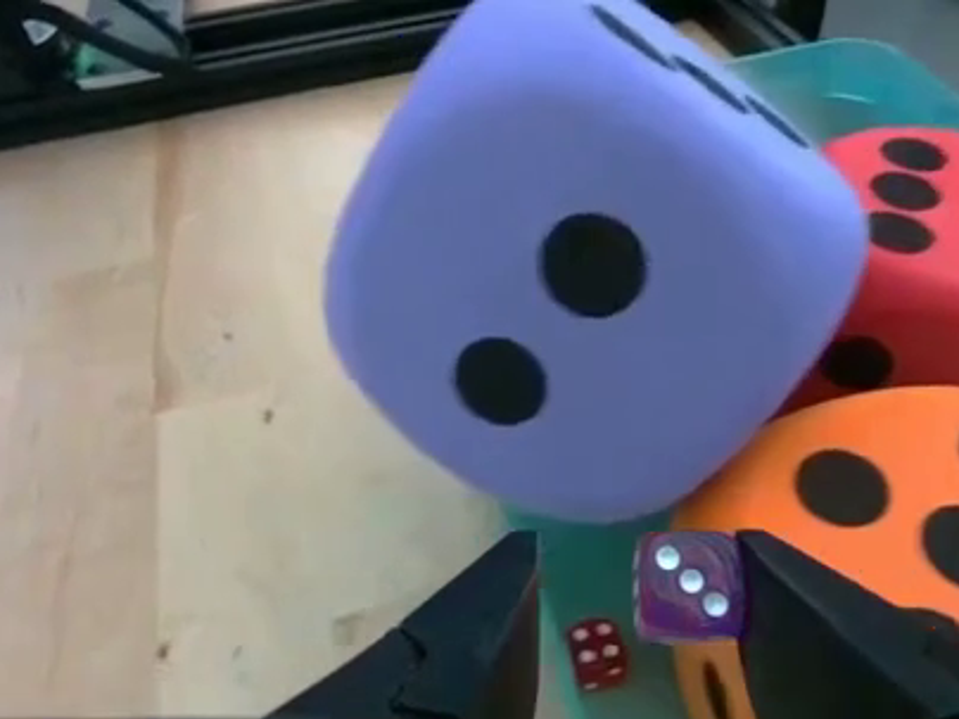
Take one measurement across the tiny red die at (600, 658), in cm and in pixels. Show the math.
Physical size ≈ 1.7 cm
Edges: (592, 621), (606, 686)
Size in the image = √((606 − 592)² + (686 − 621)²) = 66 px
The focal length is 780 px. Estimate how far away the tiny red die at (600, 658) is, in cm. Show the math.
Depth = focal length × physical size ÷ size in the image = 780 × 1.7 ÷ 66 = 20.1 cm
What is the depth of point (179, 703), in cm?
20.2
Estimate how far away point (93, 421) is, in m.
0.265
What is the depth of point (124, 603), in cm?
22.1
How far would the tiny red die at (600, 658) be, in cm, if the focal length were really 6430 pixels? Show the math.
Depth = focal length × physical size ÷ size in the image = 6430 × 1.7 ÷ 66 = 165.6 cm
